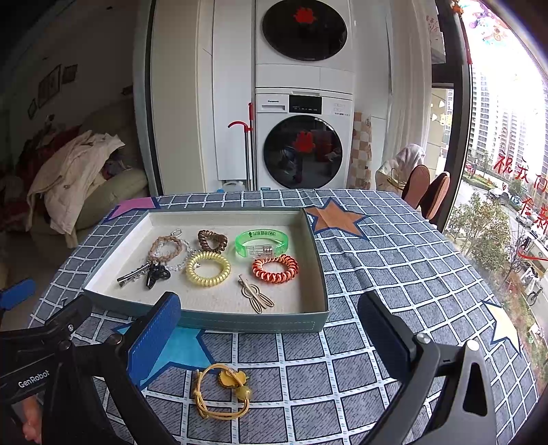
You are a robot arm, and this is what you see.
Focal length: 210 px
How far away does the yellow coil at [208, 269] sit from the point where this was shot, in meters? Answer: The camera is 0.269 meters from the yellow coil at [208, 269].
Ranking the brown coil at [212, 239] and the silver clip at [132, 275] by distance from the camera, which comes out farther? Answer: The brown coil is more distant.
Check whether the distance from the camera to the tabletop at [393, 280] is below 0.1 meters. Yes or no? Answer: no
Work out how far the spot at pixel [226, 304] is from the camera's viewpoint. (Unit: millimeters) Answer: 223 millimeters.
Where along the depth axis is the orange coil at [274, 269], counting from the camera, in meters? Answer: The depth is 0.272 meters.
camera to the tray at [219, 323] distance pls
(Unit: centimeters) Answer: Approximately 18.6 centimeters.
